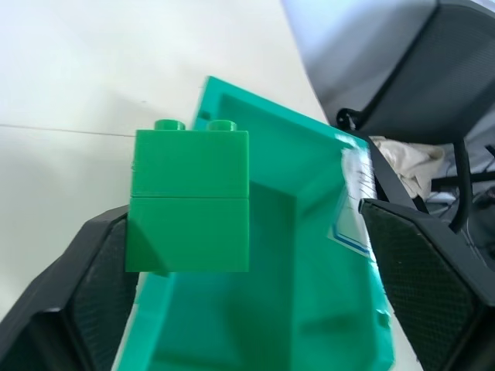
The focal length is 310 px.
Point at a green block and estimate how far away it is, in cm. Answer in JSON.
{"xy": [175, 235], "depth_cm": 8.5}
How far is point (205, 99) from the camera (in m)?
0.208
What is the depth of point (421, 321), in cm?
7.0
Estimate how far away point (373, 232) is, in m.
0.096
